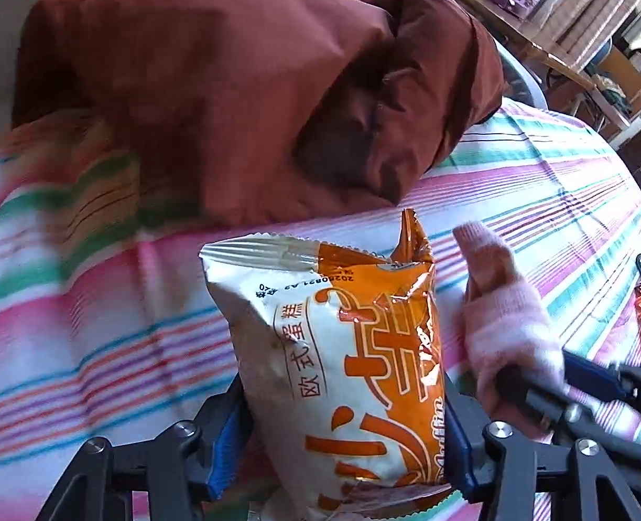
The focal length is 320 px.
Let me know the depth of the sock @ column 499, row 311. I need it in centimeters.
14.0
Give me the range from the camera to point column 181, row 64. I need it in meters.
0.121
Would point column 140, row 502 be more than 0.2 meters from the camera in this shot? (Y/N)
N
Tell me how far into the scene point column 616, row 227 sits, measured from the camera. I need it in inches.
10.3
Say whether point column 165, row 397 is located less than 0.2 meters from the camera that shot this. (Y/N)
Y
